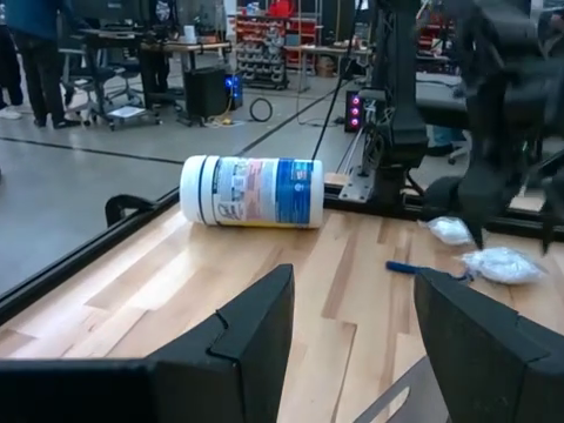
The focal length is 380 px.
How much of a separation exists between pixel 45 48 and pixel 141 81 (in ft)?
3.240

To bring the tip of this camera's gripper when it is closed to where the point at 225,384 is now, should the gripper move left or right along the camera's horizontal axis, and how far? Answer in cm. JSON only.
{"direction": "left", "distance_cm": 2.9}

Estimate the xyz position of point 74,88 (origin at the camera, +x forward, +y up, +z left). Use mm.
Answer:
(4076, 1245, 2088)

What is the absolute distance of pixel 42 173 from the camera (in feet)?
10.021

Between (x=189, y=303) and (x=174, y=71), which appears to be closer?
(x=189, y=303)

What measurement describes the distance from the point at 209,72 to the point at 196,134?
0.775 meters

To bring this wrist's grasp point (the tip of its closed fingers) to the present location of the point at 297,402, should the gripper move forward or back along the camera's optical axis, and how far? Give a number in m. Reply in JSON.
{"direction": "forward", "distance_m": 0.222}

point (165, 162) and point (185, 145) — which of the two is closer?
point (165, 162)

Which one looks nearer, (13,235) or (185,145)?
(13,235)

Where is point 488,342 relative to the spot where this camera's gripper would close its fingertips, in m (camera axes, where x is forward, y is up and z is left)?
(-0.044, -0.003, -0.015)

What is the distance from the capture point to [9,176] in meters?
2.993

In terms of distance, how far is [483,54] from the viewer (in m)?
0.385

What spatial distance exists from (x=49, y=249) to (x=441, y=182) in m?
2.193

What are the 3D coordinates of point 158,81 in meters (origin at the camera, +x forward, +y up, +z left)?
(4.538, 1.492, 1.410)

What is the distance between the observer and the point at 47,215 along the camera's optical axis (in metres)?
2.464

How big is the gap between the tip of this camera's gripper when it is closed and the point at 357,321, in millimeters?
335

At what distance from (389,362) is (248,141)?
357.4 centimetres

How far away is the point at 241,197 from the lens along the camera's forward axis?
0.562 meters

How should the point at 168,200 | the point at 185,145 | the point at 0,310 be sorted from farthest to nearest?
the point at 185,145
the point at 168,200
the point at 0,310

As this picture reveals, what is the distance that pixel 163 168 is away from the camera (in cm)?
319.8

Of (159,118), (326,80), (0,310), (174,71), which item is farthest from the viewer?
(326,80)

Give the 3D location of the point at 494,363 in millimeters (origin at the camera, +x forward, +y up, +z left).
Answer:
(63, -27, -37)

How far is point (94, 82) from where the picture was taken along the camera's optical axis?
4.032 m

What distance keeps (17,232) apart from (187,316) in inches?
91.06

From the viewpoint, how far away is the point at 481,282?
1.563 ft

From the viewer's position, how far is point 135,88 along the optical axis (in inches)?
183.81

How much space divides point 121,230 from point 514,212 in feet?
2.083
